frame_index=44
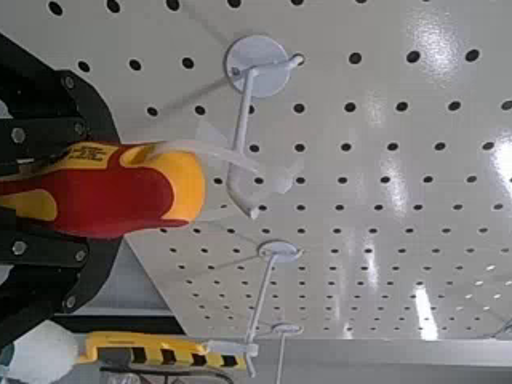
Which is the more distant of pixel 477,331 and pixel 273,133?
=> pixel 477,331
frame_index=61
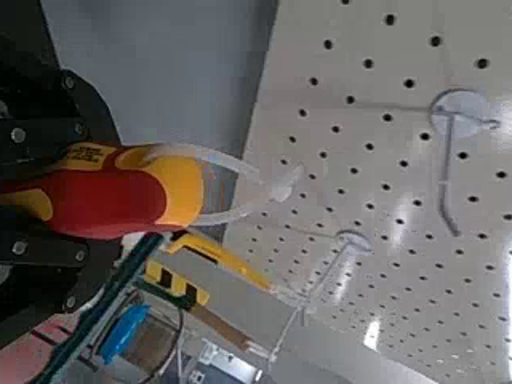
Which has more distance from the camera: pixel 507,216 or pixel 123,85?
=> pixel 123,85
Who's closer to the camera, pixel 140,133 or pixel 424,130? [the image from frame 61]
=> pixel 424,130
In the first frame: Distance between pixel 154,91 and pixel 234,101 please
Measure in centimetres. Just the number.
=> 4.5
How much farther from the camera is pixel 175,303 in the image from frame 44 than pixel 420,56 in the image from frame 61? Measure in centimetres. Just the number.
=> 20.1
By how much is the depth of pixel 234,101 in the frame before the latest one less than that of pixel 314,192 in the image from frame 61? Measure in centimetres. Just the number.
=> 12.5
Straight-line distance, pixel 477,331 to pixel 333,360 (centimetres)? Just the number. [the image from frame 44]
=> 150.0
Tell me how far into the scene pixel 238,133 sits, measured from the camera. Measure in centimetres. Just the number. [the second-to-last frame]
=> 14.3
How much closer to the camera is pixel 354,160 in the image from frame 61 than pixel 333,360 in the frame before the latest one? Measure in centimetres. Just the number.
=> 145.4
